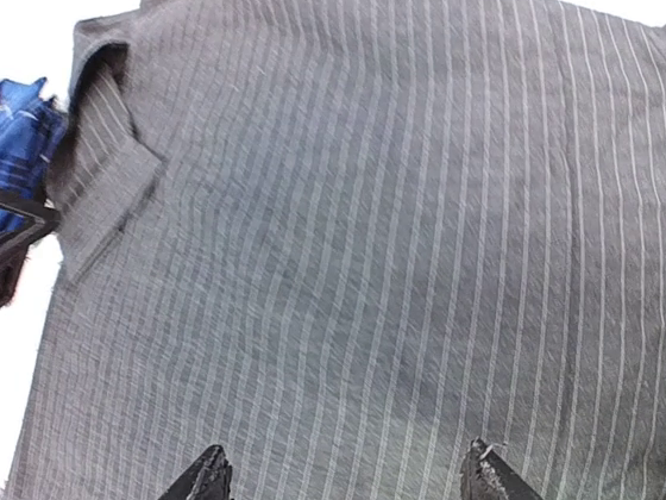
<question>Depth-wise, how much farther is the spot at pixel (334, 70) than the spot at pixel (497, 114)? A rough figure will do. Say it as you would aloud.</question>
<answer>forty-six millimetres</answer>
<question>Which one is farther, camera-wise: the spot at pixel (195, 87) or the spot at pixel (544, 101)?</question>
<answer>the spot at pixel (195, 87)</answer>
<question>quick q: the spot at pixel (513, 73) farther from cam than the spot at pixel (33, 282)? Reply YES or NO.</question>
<answer>NO</answer>
<question>Could you estimate how far the spot at pixel (509, 230) is from the camera? A rough figure will do. Say it as you would aloud.</question>
<answer>one hundred ninety-six millimetres</answer>
<question>Estimate the real-world distance between the spot at pixel (513, 73) and the spot at pixel (509, 230). A rough figure will do. Say it as you would aloud.</question>
<answer>one hundred eight millimetres</answer>
